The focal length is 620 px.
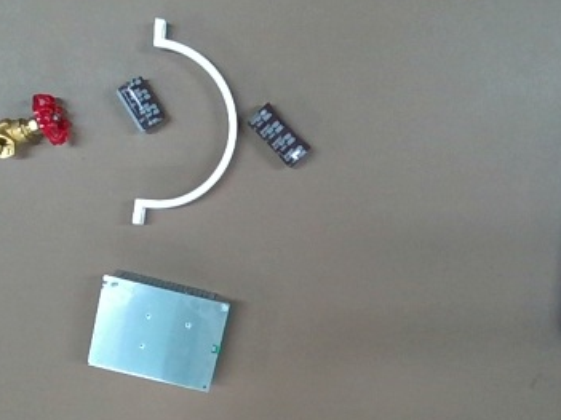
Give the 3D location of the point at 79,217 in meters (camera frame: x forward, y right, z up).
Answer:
(0.635, -0.211, -0.008)

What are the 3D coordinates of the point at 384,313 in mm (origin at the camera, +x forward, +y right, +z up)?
(665, 110, -112)

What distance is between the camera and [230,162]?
0.639 meters

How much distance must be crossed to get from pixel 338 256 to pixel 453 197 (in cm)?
13.1

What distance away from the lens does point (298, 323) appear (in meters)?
0.660

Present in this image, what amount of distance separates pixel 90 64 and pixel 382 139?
302 mm

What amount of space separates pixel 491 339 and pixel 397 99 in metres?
0.273

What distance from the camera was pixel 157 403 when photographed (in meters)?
0.659

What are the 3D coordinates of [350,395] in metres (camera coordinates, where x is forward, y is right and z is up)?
(0.672, 0.077, -0.204)

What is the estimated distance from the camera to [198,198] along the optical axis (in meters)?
0.641

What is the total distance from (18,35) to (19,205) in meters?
0.168

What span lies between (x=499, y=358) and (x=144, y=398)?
1.276ft

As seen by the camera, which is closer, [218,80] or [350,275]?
[218,80]

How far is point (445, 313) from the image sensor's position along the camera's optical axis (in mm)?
669

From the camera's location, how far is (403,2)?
635 mm

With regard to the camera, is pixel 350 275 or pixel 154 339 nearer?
pixel 154 339

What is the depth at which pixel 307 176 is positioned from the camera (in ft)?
2.120

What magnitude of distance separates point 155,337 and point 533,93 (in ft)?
1.468

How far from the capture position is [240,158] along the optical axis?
0.640m

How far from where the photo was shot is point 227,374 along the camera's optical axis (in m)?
0.661

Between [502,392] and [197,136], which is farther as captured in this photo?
[502,392]
